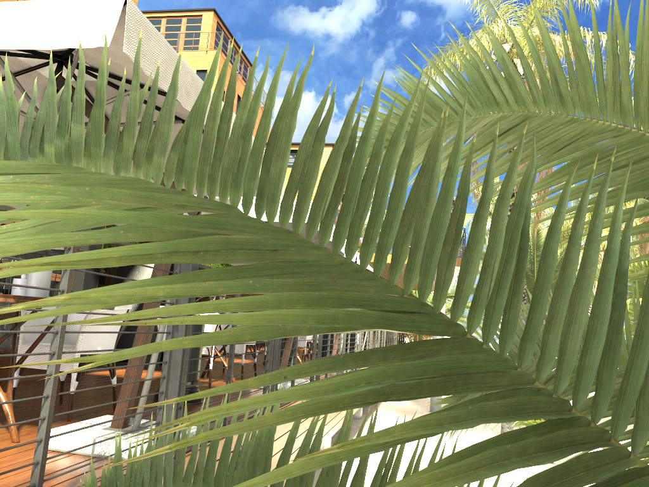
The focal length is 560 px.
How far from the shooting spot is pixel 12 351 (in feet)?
10.6

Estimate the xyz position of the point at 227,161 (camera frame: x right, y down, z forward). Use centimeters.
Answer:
(-12, -9, 69)

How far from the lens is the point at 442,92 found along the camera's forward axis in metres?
1.71

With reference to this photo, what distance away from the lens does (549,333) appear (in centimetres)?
52

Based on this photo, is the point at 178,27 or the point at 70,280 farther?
the point at 178,27

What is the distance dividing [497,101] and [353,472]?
9028mm

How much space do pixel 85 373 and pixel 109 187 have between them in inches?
248

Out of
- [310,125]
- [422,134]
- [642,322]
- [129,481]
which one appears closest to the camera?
[642,322]

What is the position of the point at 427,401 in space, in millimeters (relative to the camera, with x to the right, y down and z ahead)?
(3772, 6161, 20581)

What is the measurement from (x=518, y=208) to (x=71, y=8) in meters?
2.08

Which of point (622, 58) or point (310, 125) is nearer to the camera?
point (310, 125)

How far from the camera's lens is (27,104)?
156 inches

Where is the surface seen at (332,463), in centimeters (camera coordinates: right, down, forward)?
(0, 13, 33)

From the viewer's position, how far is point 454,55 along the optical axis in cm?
1625

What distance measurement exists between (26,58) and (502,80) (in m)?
3.21

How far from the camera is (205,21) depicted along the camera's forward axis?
3264 centimetres

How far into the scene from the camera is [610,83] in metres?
1.25

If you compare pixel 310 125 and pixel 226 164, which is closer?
pixel 226 164

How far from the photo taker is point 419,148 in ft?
5.72

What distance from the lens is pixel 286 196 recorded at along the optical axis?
2.13ft

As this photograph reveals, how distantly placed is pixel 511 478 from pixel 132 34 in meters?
10.3

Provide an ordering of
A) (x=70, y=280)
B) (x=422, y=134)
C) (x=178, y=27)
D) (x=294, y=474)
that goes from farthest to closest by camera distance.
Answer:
1. (x=178, y=27)
2. (x=70, y=280)
3. (x=422, y=134)
4. (x=294, y=474)

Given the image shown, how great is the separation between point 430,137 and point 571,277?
126 centimetres
